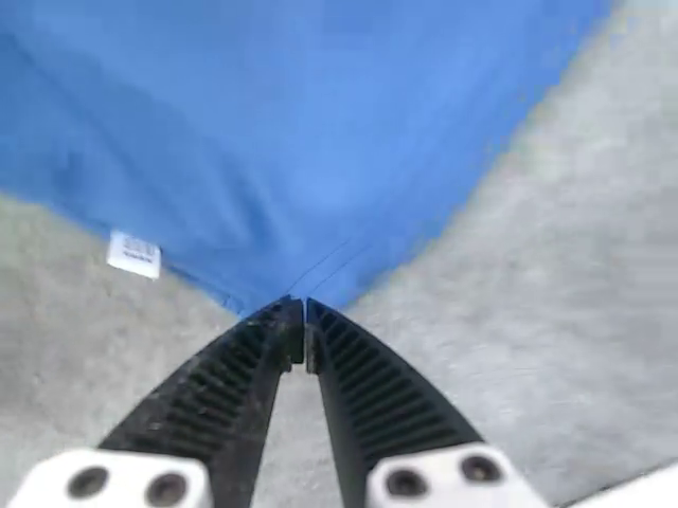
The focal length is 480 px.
1. Which of the point at (489, 19) and the point at (304, 282) is at the greater distance from the camera?
the point at (304, 282)
2. Give me the range from the camera to the small white label at (134, 255). (in mm)
177 mm
3. What's farther from the viewpoint: the point at (206, 109) or the point at (381, 377)?
the point at (206, 109)
4. For this image, determine the depth of the point at (138, 47). (in mm)
148 mm
5. need distance the small white label at (134, 255) to the point at (281, 155)
(in mm)
68 mm
6. Report the depth value at the point at (605, 128). (in mm)
156 mm
